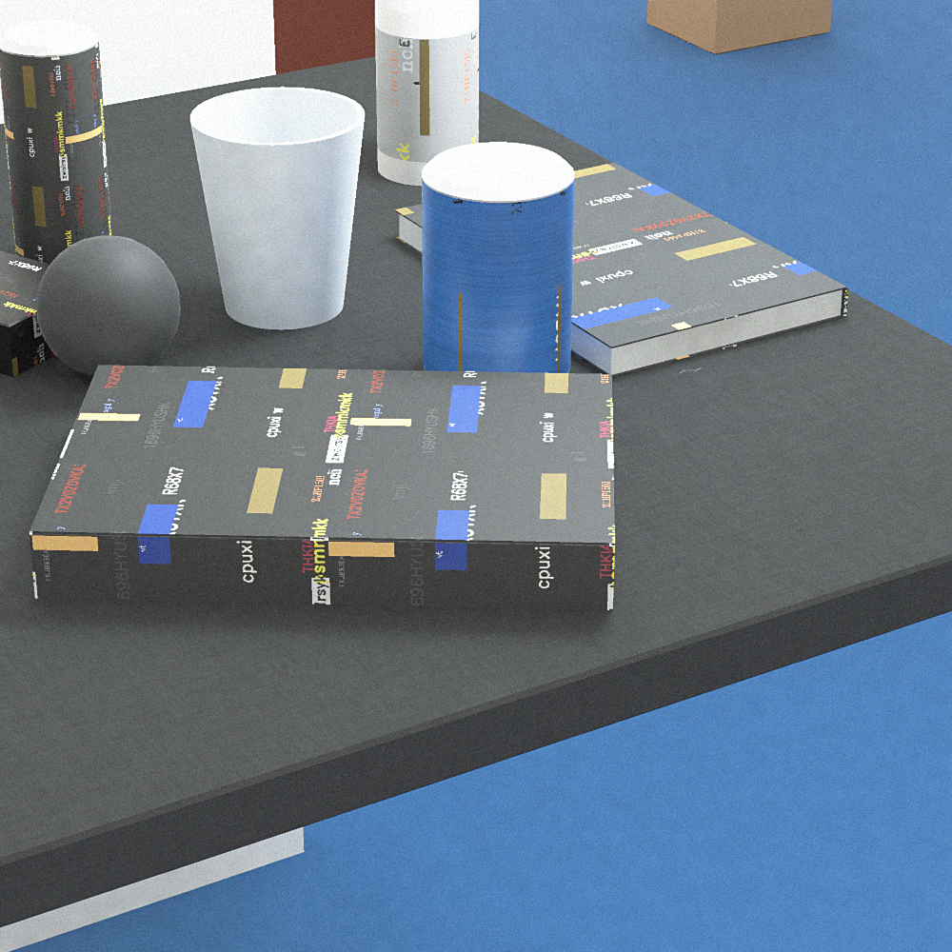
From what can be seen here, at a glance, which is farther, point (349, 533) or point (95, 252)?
point (95, 252)

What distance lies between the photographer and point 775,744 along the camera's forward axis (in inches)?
96.65

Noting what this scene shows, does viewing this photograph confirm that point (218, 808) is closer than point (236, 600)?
Yes

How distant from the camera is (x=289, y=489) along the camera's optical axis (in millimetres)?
1091

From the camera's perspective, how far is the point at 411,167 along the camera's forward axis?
1504 millimetres

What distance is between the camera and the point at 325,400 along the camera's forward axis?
3.839ft

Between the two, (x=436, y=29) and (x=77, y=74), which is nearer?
(x=77, y=74)

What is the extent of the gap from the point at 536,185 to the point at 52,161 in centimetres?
28.9

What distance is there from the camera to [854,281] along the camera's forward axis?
3.484m

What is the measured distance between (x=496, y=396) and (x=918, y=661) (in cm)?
150.5

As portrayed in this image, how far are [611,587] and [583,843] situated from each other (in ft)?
4.217

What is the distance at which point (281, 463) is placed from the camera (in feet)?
3.652

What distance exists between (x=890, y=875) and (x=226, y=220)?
1.197 metres

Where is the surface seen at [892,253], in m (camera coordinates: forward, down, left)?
(3.573, -0.314, -0.589)

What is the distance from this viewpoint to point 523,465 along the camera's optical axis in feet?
3.647

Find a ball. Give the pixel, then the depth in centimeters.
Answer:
[108, 305], 122.2 centimeters

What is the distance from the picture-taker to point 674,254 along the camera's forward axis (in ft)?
4.481

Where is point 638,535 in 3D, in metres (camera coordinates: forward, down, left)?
(1.121, 0.026, -0.072)
